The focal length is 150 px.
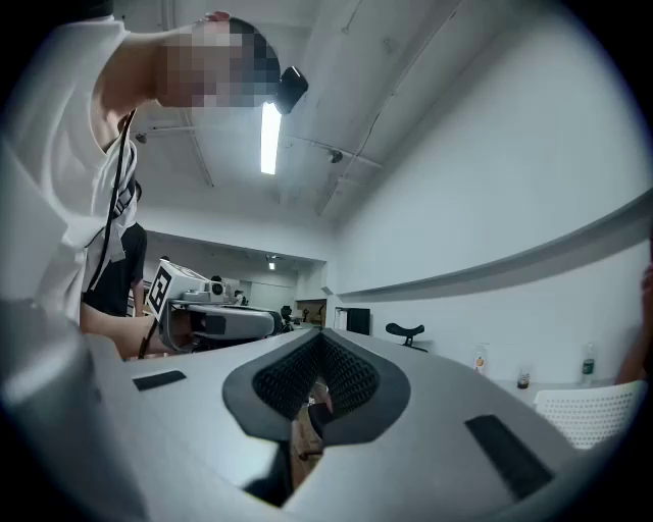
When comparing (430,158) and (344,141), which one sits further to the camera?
(344,141)

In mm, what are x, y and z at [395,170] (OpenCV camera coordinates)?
(864, -1059, 1639)

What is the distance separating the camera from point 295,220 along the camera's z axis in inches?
121.81

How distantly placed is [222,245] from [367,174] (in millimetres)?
2763

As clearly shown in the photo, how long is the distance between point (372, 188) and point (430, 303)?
1.733m

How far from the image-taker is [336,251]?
3.211 metres

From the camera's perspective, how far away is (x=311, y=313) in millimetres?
3827

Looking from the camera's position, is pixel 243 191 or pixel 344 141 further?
pixel 243 191

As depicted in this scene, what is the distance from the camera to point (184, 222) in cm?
230.3

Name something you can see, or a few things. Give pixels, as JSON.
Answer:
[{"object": "basket", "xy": [592, 407]}]

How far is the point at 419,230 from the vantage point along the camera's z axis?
1228 millimetres

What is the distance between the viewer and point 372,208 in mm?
2059

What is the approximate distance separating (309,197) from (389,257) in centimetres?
207.8

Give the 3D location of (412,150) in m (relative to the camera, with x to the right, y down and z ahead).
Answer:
(0.965, -1.173, 1.351)

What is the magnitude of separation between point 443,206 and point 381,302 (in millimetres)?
1265

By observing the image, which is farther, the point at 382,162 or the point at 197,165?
the point at 197,165

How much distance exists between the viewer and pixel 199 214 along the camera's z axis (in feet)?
7.989

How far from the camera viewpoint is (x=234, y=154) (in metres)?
2.018
